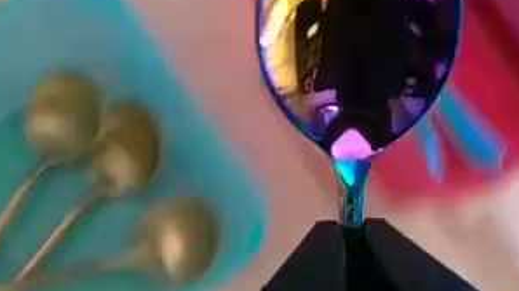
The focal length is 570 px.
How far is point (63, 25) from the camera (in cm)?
22.8
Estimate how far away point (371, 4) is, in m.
0.103
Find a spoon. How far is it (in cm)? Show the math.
Position in the image: (359, 2)
Opposite edges: (259, 43), (451, 63)
Apparent size = sqrt((451 - 259)^2 + (63 - 43)^2) = 193 px
Physical size: about 3.6 cm
Distance from the camera = focal length * physical size / apparent size = 570 * 3.6 / 193 = 10.6 cm
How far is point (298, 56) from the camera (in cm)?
10.6
